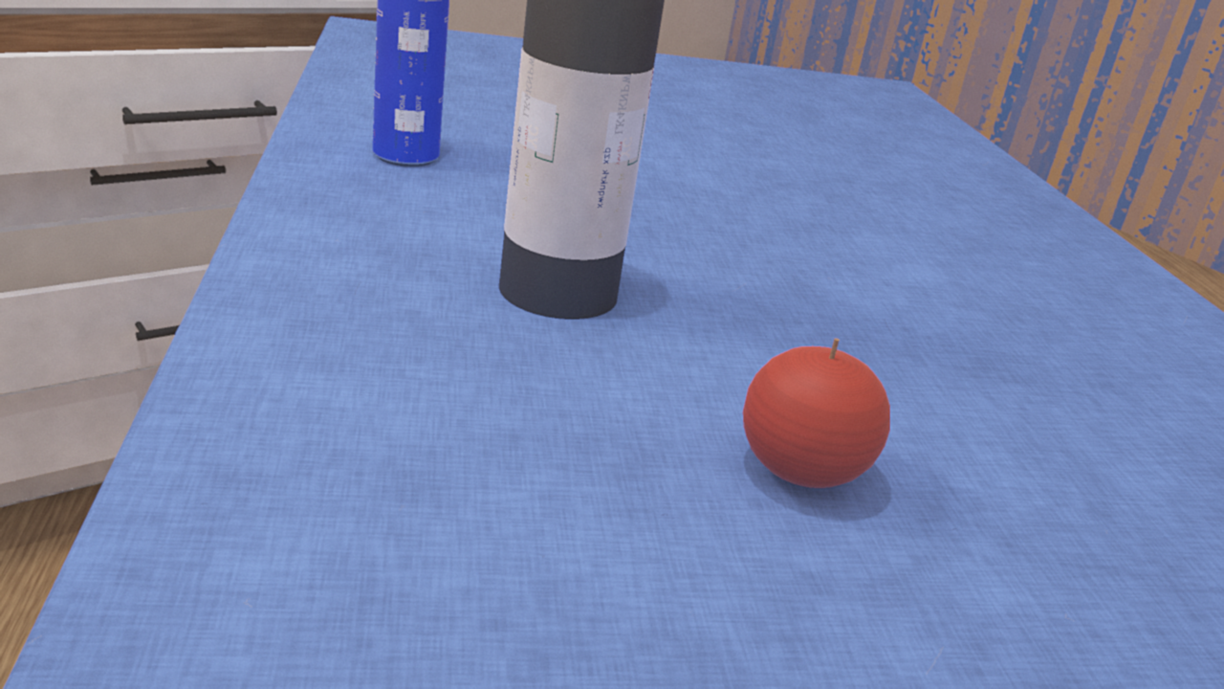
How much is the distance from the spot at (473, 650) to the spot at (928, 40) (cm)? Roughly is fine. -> The distance is about 366 centimeters.
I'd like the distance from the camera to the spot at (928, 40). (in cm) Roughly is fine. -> Around 367 centimeters.
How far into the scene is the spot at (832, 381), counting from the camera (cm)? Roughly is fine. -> The spot at (832, 381) sits about 49 centimeters away.
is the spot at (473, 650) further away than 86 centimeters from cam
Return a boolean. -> False
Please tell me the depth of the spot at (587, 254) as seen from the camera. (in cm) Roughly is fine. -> I'd say 62 centimeters.
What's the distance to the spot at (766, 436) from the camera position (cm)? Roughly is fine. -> Its depth is about 50 centimeters.
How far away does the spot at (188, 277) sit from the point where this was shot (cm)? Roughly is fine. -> Its depth is about 129 centimeters.
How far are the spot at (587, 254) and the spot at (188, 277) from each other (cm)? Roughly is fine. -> Roughly 84 centimeters.
